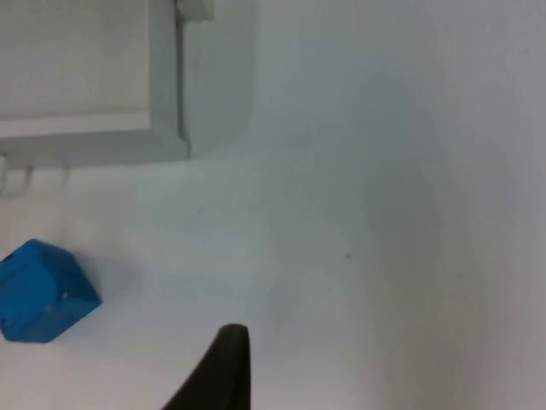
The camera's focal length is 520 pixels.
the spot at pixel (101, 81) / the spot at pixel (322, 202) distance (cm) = 20.8
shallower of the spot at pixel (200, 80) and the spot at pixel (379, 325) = spot at pixel (379, 325)
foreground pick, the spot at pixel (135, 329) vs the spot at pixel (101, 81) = spot at pixel (135, 329)
